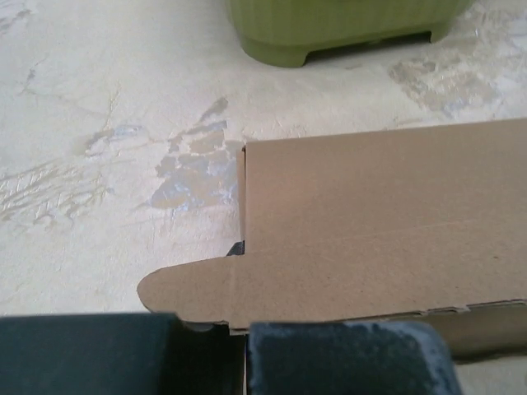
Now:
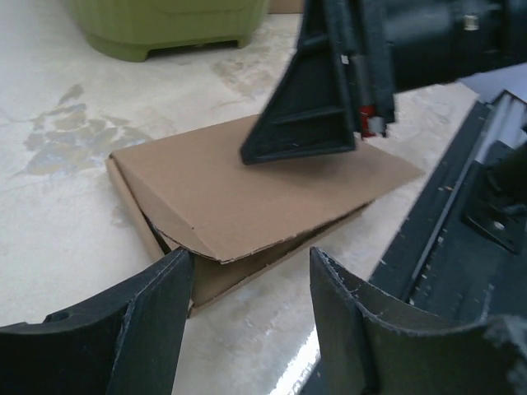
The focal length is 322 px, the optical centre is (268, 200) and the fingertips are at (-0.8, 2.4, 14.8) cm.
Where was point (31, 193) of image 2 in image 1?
[148, 232]
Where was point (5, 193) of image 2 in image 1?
[124, 229]
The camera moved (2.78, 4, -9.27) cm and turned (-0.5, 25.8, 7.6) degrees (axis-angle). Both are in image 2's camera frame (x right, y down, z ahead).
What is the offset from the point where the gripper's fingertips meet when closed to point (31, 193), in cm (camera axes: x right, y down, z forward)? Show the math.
Same point in image 1: (148, 232)
Lens distortion: small
Without the rotation = (148, 232) rotated by (0.5, -25.8, -7.6) degrees = (-59, 273)
Parallax in x = -59 - 31 = -90 px
Pixels from centre = -59 - 268 = -327 px
Depth = (focal length · move right - pixels from centre · move ahead) / parallax = (322 · 2.78 - (-327) · (-9.27)) / (-90) = (895.16 - 3031.29) / (-90) = -2136.13 / (-90) = 23.7 cm
Right of the camera ≈ -17.7 cm
Down from the camera ≈ -0.5 cm
Offset = (right, down, depth) - fingertips = (-17.7, -0.5, 23.7) - (-0.8, 2.4, 14.8) = (-16.9, -2.9, 8.9) cm
Between the fingers? no
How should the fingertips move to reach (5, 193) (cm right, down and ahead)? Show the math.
Same point in image 1: (124, 229)
Lens distortion: small
Without the rotation = (124, 229) rotated by (0.5, -25.8, -7.6) degrees = (-105, 276)
Parallax in x = -105 - 5 = -110 px
Pixels from centre = -105 - 268 = -373 px
Depth = (focal length · move right - pixels from centre · move ahead) / parallax = (322 · 2.78 - (-373) · (-9.27)) / (-110) = (895.16 - 3457.71) / (-110) = -2562.55 / (-110) = 23.3 cm
Right of the camera ≈ -19.4 cm
Down from the camera ≈ -0.5 cm
Offset = (right, down, depth) - fingertips = (-19.4, -0.5, 23.3) - (-0.8, 2.4, 14.8) = (-18.6, -2.9, 8.5) cm
Between the fingers? no
